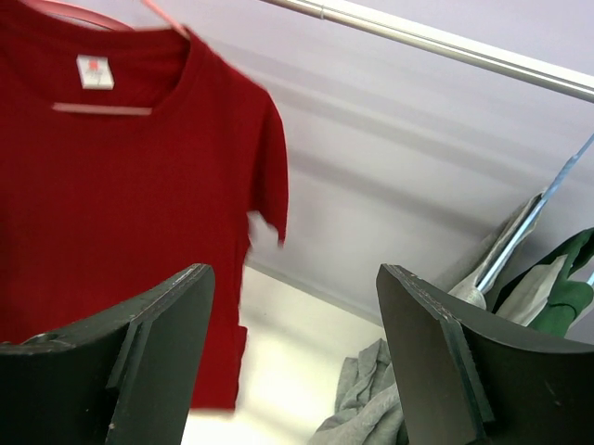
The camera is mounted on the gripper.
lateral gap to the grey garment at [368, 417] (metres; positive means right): 0.06
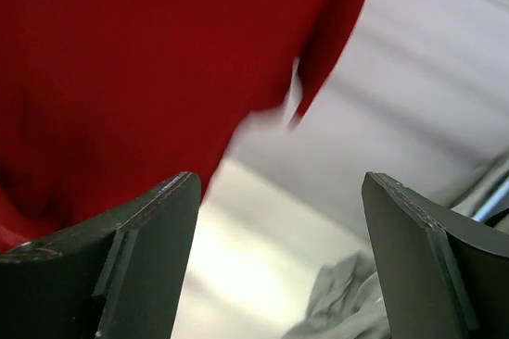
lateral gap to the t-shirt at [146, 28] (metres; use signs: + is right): -0.11
